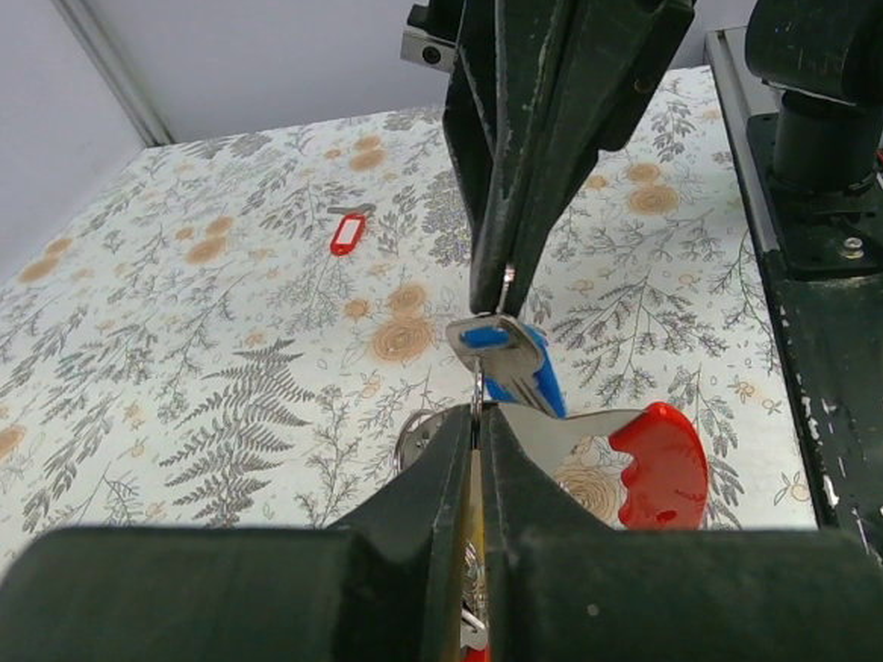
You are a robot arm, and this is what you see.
If this photo were printed on thin paper and viewed through the back against a light, would the red grip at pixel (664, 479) appear to the right or left of the red-and-silver clip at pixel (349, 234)? Answer in JSON. Answer: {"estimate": "left"}
After turning the image 90 degrees clockwise, is the red-and-silver clip below or above the red grip? Answer in JSON. Answer: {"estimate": "above"}
If the red-and-silver clip were picked up and set down right beside the red grip, would it have moved mostly toward the camera or away from the camera? Answer in JSON. Answer: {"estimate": "toward the camera"}
